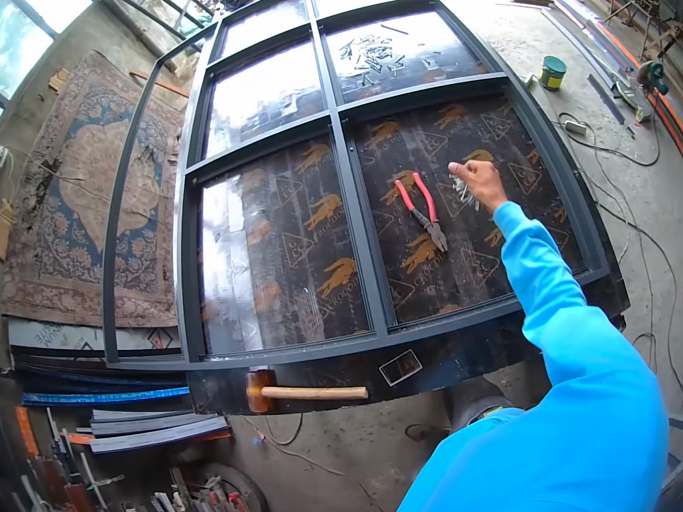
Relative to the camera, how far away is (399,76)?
0.729 meters

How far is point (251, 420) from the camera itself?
1405 millimetres

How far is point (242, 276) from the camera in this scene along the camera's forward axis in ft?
2.368

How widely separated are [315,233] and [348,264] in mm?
114

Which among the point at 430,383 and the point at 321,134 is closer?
the point at 430,383

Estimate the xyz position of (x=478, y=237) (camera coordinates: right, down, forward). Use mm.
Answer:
(298, -38, 575)

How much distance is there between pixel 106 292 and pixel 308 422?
114.7 cm

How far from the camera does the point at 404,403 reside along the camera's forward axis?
1.320 meters

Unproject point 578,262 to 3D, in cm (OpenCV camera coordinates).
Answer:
(53.2, 2.1, 48.1)

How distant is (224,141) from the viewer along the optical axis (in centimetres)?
200.3

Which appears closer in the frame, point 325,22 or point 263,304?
point 263,304

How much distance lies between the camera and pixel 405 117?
698mm

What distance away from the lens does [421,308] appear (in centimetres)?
57.8

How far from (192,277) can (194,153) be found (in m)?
0.443

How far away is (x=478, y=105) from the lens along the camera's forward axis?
25.17 inches

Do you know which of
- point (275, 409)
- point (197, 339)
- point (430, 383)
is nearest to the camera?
point (430, 383)

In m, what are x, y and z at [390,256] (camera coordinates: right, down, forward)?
(0.107, 0.002, 0.626)

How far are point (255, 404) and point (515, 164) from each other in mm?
849

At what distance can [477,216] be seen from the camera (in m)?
0.590

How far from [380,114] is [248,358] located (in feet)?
2.390

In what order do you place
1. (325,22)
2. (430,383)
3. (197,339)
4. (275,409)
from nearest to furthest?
(430,383) → (275,409) → (197,339) → (325,22)

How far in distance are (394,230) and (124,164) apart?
128.8 centimetres
